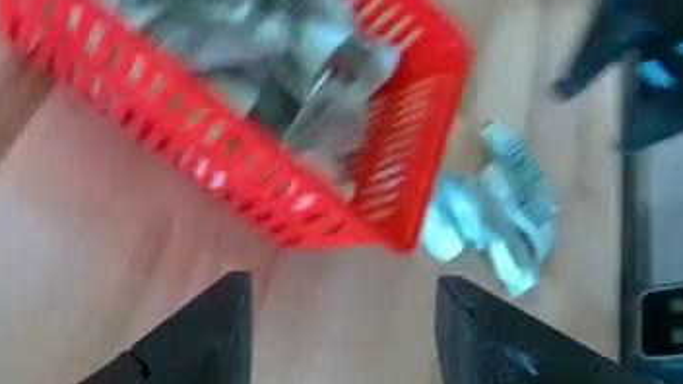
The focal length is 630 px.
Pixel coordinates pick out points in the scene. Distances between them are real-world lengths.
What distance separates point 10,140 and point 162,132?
0.046 meters

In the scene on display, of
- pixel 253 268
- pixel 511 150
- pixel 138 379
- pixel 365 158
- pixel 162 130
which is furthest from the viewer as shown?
pixel 511 150

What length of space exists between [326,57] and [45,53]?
3.75 inches

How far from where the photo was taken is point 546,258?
345 mm

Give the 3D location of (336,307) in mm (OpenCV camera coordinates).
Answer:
(-2, 45, 243)

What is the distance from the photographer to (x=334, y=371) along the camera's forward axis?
0.232 meters

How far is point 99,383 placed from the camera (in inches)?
2.58

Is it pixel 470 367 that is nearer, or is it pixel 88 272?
pixel 470 367

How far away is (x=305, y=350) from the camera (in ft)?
0.745

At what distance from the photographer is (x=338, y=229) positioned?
0.207 metres

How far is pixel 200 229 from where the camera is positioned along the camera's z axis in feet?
0.711

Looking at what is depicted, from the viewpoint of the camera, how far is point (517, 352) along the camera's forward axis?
3.16 inches

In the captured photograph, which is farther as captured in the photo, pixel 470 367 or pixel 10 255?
pixel 10 255

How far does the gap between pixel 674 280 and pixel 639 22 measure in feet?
0.630

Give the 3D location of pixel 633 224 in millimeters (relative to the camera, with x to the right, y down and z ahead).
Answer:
(190, 21, 424)

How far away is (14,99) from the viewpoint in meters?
0.190

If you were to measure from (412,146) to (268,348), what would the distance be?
3.56 inches

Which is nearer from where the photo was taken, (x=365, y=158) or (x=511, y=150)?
(x=365, y=158)

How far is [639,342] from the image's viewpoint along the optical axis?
0.352 m

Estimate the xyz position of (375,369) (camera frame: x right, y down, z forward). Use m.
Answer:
(0.013, 0.069, 0.244)

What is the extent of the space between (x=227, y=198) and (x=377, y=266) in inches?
2.94

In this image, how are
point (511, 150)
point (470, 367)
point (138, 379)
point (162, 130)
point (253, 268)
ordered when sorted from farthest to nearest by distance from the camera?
point (511, 150), point (253, 268), point (162, 130), point (470, 367), point (138, 379)

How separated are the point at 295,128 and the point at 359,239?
51 mm
